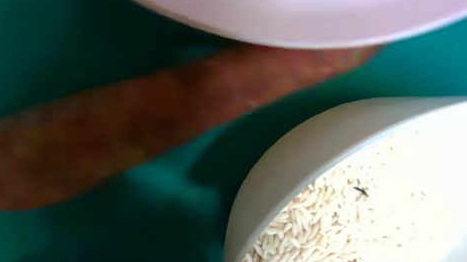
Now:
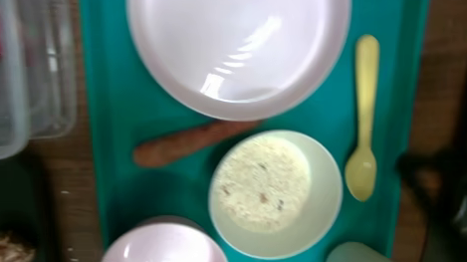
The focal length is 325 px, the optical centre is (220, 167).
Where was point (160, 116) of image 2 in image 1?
[48, 34]
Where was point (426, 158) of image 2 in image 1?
moved
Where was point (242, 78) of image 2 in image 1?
out of view
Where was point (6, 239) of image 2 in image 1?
out of view
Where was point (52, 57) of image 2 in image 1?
out of view
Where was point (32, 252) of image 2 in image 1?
out of view
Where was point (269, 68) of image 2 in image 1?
out of view
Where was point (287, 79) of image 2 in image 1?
out of view
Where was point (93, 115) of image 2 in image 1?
out of view
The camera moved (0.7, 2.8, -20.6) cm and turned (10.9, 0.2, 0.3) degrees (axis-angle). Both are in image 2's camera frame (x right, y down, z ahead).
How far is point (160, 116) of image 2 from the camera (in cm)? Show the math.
In image 1: (48, 34)
Lens distortion: small
With the camera's turn undone = (48, 34) rotated by (-10.9, -0.2, -0.3) degrees = (56, 102)
Shift in x = 56 - 160 = -104 px
Pixels from centre = 56 - 220 = -164 px
Depth = (focal length × move right - pixels from centre × move ahead) / shift = (325 × 0.7 - (-164) × (-20.6)) / (-104) = (227.5 - 3378.4) / (-104) = -3150.9 / (-104) = 30.3 cm
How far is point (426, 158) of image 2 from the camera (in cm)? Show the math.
In image 1: it moved, so can't triangulate
Depth ≈ 21.3 cm
